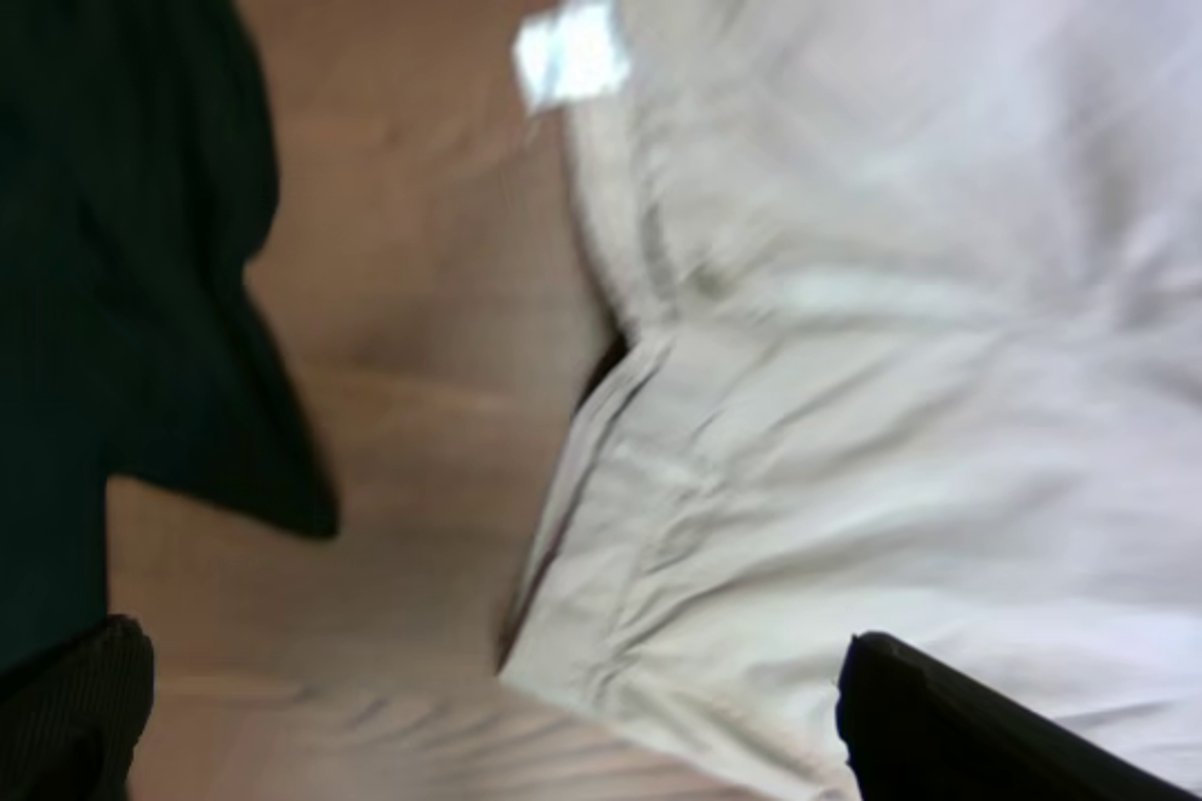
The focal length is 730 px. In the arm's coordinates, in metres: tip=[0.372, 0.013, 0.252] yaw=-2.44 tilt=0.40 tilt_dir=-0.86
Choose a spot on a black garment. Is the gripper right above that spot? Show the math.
Black garment: pixel (32, 165)
Spot straight below the gripper: (501, 440)
Error right in the picture: about -0.208 m
Error up in the picture: about 0.124 m
Picture right, in the arm's axes = (cos(yaw), sin(yaw)) = (cos(-2.44), sin(-2.44)) = (-0.764, -0.645)
Picture up, in the arm's axes = (-sin(yaw), cos(yaw)) = (0.645, -0.764)
Move = error right * picture right + error up * picture up = -0.208 * (-0.764, -0.645) + 0.124 * (0.645, -0.764) = (0.239, 0.039) m
Goal = tip + move = (0.372, 0.013) + (0.239, 0.039) = (0.611, 0.052) m
Length of the move = sqrt(0.239^2 + 0.039^2) = 0.242 m
Lined up (within 0.02 m)? 0.242 >= 0.02, so no
